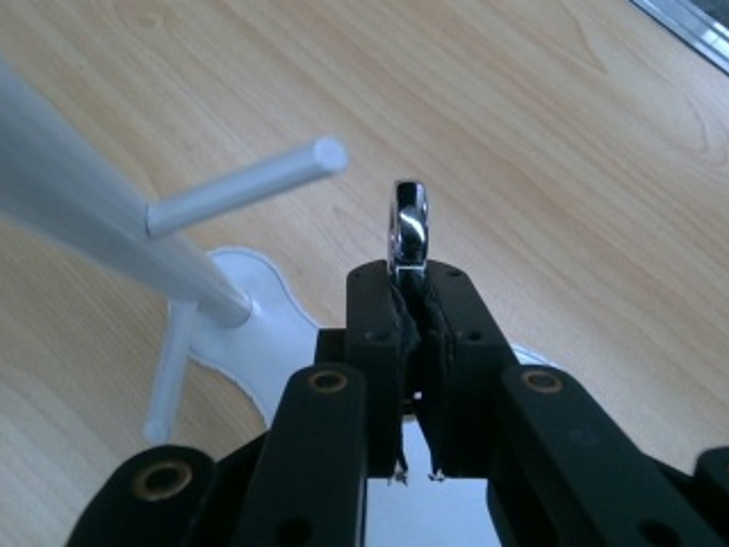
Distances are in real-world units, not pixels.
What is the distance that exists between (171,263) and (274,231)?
0.413ft

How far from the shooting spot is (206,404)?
238mm

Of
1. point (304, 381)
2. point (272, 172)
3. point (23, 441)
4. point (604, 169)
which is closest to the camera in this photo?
point (304, 381)

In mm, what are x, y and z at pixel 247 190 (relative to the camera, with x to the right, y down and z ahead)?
(-24, -17, 102)

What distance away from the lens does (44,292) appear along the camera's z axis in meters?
0.248

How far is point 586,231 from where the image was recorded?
261 mm

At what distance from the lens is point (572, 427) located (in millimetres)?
61

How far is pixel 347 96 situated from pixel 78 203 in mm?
209

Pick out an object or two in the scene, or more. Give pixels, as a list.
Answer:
- shiny metal ring [408, 226]

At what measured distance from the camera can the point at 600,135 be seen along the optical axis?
273 mm

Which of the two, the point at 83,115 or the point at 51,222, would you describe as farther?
the point at 83,115

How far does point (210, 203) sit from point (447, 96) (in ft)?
0.679

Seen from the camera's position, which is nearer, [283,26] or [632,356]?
[632,356]

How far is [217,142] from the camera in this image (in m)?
0.268

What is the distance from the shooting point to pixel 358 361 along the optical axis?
78 mm

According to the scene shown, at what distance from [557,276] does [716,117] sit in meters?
0.134

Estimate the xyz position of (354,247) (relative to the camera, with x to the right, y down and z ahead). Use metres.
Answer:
(-0.005, -0.014, 0.257)

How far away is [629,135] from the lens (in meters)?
0.273
